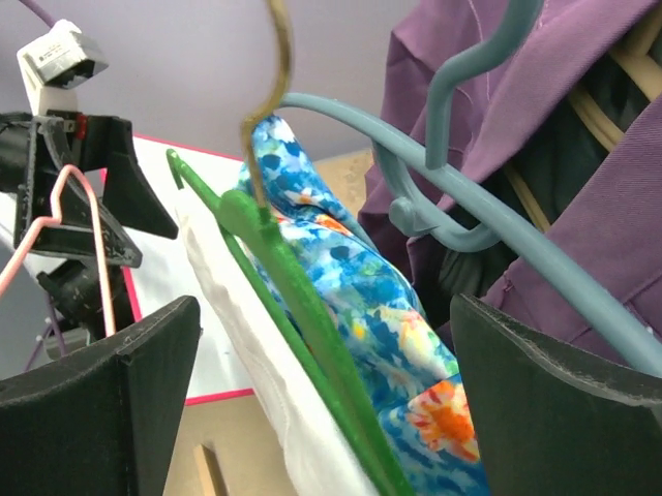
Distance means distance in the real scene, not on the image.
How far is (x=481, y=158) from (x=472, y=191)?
86 millimetres

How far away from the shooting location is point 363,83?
0.820 metres

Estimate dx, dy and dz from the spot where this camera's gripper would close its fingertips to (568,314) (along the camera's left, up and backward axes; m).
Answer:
(-0.095, -0.008, -0.025)

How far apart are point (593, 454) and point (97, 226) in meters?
0.341

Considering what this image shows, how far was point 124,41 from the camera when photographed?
658mm

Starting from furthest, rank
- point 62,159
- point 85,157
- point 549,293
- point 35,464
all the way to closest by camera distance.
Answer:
1. point 85,157
2. point 62,159
3. point 549,293
4. point 35,464

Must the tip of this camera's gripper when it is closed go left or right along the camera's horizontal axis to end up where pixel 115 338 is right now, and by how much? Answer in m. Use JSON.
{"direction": "left", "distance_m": 0.049}

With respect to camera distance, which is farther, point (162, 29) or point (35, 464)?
point (162, 29)

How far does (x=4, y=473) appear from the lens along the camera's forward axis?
6.0cm

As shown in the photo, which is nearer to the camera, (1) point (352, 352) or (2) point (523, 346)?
(2) point (523, 346)

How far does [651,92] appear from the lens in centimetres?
16.4

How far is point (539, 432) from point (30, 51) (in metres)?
0.396

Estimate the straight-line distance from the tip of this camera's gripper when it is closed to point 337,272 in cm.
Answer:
8.2

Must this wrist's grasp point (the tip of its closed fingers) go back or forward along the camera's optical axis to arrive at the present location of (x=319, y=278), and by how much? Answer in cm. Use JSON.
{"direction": "forward", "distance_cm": 8.4}

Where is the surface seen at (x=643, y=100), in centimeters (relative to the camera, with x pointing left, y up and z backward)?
(-11.9, 5.6, -17.1)

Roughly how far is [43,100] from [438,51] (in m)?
0.291

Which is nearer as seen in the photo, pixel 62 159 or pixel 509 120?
pixel 509 120

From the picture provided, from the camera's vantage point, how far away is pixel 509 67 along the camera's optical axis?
203mm

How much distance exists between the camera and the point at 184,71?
0.717 meters

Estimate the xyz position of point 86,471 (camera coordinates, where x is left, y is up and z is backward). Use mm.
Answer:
(44, -40, -79)

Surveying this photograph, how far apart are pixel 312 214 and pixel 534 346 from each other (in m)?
0.171

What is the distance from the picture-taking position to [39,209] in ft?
1.063

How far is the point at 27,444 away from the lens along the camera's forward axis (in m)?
0.064

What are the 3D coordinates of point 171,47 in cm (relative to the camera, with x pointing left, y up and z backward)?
(24.4, 30.6, -68.3)

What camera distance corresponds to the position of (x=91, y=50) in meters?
0.347

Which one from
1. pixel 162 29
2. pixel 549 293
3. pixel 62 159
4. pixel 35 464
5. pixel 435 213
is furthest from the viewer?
pixel 162 29

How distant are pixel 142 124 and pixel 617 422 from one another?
2.701ft
